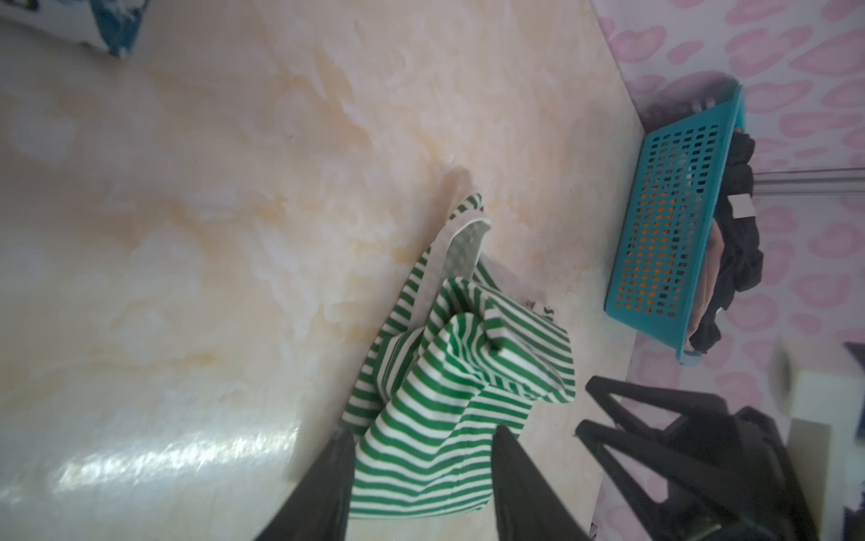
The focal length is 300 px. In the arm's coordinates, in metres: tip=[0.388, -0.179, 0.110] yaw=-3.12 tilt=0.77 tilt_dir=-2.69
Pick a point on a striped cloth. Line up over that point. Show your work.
Striped cloth: pixel (454, 376)
Spot straight below the gripper: (300, 343)
Error right in the image: about 0.065 m
Error up in the image: about -0.018 m
Image right, in the arm's axes = (cos(yaw), sin(yaw)) = (cos(-3.12), sin(-3.12)) = (-1.000, -0.022)
Image up, in the arm's axes = (-sin(yaw), cos(yaw)) = (0.022, -1.000)
Move = error right * image right + error up * image up = 0.065 * (-1.000, -0.022) + (-0.018) * (0.022, -1.000) = (-0.065, 0.017) m
Goal = tip + move = (0.388, -0.179) + (-0.065, 0.017) = (0.323, -0.162) m
Length of the move = sqrt((-0.065)^2 + 0.017^2) = 0.067 m
Lined up before moving (within 0.02 m)? 0.067 >= 0.02, so no
